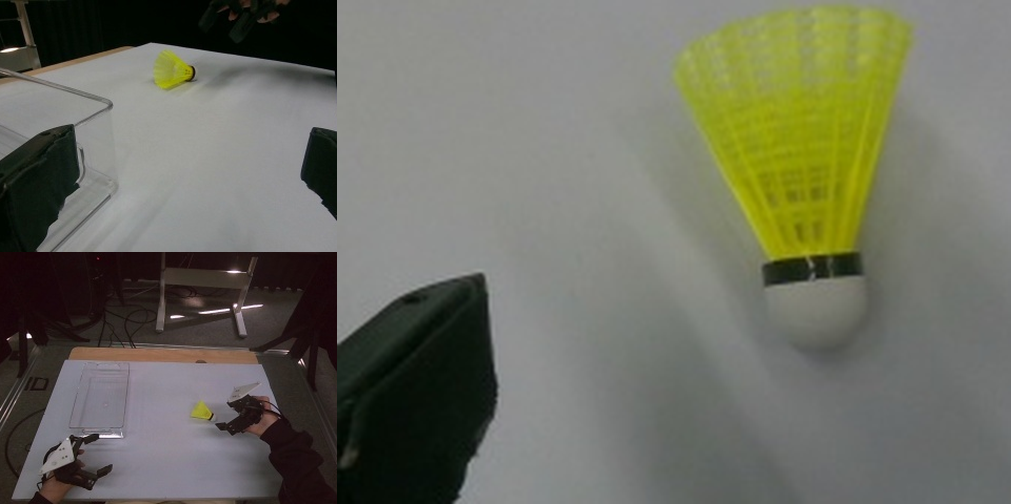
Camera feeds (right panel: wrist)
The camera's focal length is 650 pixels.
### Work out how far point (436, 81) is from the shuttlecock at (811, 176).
12.8 cm.

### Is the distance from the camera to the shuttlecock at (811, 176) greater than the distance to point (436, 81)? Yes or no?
No.

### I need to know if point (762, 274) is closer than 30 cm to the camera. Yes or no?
Yes.

